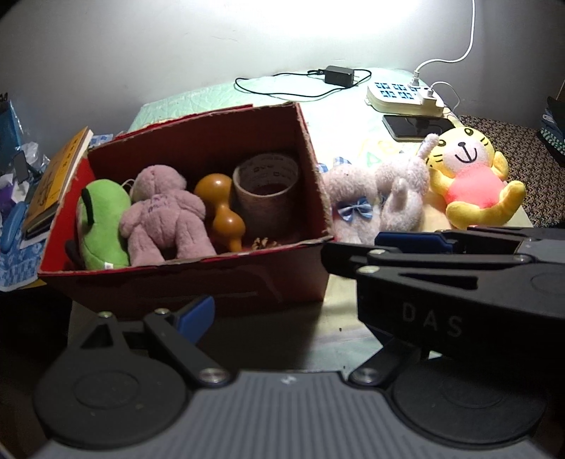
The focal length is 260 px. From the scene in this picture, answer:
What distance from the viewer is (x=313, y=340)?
265 mm

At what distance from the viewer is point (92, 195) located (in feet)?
0.754

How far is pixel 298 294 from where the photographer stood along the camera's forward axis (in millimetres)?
257

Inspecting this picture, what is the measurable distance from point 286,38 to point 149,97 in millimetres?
393

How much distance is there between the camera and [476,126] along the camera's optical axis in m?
0.677

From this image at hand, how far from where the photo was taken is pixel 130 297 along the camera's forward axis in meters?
0.217

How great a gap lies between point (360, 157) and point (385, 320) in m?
0.378

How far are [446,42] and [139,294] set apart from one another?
924 millimetres

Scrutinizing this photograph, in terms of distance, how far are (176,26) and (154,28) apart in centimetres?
5.5

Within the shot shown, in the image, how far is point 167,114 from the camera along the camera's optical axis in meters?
0.530

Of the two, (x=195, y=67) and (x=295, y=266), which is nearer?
(x=295, y=266)

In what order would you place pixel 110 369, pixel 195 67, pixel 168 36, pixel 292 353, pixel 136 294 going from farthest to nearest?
pixel 195 67 > pixel 168 36 > pixel 292 353 > pixel 136 294 > pixel 110 369

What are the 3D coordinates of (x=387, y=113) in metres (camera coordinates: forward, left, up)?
(0.481, -0.200, 0.252)

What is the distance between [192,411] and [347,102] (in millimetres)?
584

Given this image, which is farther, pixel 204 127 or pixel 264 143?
pixel 264 143

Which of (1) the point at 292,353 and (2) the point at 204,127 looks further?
(2) the point at 204,127

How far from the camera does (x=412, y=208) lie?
27.8cm

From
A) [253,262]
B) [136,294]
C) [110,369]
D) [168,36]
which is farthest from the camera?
[168,36]

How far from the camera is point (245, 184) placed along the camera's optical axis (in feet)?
1.156

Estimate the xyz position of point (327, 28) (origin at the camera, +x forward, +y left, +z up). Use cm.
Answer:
(50.0, -9.2, 51.4)

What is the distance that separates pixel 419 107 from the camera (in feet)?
1.505

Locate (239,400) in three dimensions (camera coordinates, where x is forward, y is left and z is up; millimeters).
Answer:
(50, 12, -38)

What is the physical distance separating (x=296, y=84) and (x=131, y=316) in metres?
0.583
